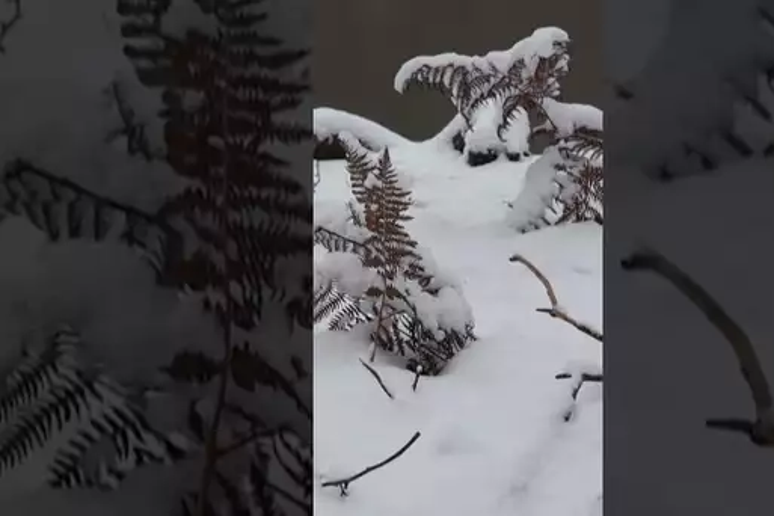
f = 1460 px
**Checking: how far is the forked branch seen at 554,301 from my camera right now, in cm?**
365.0 cm

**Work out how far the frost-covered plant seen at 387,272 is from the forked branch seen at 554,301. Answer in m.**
0.428 m

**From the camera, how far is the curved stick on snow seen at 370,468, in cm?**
321.3 cm

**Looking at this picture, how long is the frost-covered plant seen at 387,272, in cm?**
63.6 cm

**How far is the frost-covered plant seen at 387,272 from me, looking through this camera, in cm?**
369.3 cm

